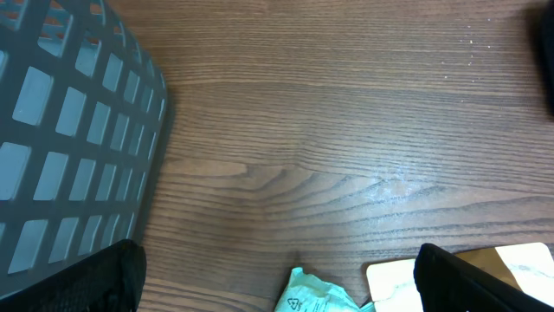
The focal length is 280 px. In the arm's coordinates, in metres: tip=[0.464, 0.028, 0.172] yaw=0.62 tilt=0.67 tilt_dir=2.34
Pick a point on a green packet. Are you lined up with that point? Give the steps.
Green packet: at (312, 295)
Going straight down, the gripper lands at: (298, 230)
Error right in the image ≈ 0.014 m
Error up in the image ≈ -0.051 m
Image right, in the arm's axes = (cos(yaw), sin(yaw)) = (cos(0.62), sin(0.62)) = (0.814, 0.581)
Image up, in the arm's axes = (-sin(yaw), cos(yaw)) = (-0.581, 0.814)
Move = error right · image right + error up · image up = 0.014 · (0.814, 0.581) + (-0.051) · (-0.581, 0.814) = (0.041, -0.033) m
Target = tip + move = (0.464, 0.028) + (0.041, -0.033) = (0.505, -0.005) m
Distance to move = √(0.041² + (-0.033)²) = 0.053 m
Lined up (within 0.02 m)? 0.053 ≥ 0.02, so no
